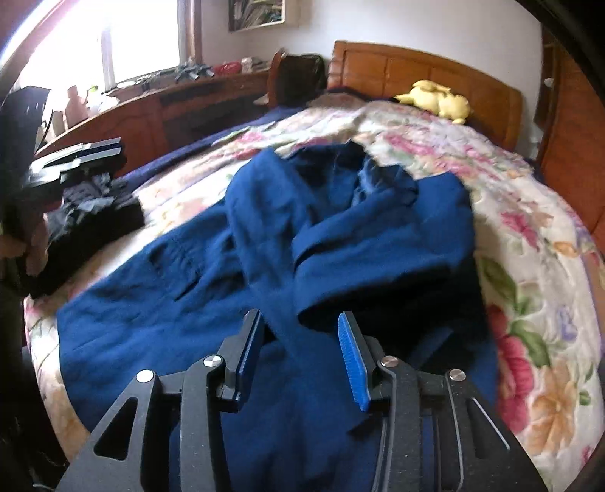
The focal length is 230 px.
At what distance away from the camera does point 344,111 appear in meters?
1.005

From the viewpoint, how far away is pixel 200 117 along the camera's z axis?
1.122m

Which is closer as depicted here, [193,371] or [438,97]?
[193,371]

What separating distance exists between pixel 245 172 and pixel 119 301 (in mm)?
278

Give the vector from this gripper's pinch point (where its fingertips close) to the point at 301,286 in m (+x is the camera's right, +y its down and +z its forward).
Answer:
(0.000, -0.012, 0.065)

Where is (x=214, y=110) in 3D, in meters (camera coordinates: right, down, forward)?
(-0.534, -0.906, 1.182)

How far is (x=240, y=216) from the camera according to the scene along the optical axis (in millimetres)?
307

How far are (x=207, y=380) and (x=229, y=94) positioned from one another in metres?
1.637

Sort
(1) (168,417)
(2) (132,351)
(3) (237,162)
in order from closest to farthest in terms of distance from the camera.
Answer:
(1) (168,417)
(2) (132,351)
(3) (237,162)

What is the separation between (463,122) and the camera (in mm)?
938

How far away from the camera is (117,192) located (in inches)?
15.48

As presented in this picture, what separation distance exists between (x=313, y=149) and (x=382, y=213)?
265mm

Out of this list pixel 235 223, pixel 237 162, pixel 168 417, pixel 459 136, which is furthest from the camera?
pixel 459 136

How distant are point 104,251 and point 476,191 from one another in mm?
807

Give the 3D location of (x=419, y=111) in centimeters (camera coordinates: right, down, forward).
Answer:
(68.8, -83.8, 103.5)

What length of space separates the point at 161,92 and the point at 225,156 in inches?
32.52

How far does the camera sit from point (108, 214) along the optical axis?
0.322m

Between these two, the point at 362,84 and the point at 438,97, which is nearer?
the point at 438,97

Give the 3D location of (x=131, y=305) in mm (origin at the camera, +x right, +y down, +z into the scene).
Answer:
(-203, 58, 224)

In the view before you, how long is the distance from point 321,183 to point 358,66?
149.2 centimetres

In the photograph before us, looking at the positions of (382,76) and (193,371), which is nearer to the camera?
(193,371)

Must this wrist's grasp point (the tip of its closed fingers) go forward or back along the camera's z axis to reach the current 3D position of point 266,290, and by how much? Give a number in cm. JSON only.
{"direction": "forward", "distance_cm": 10.1}

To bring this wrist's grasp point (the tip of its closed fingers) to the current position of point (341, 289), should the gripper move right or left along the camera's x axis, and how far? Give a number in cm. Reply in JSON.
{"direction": "right", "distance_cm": 3.0}

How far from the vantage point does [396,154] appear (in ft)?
1.904

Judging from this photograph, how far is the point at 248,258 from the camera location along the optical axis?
0.259 meters

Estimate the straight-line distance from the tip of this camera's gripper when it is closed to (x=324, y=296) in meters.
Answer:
0.053

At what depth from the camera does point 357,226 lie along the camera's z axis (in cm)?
23.1
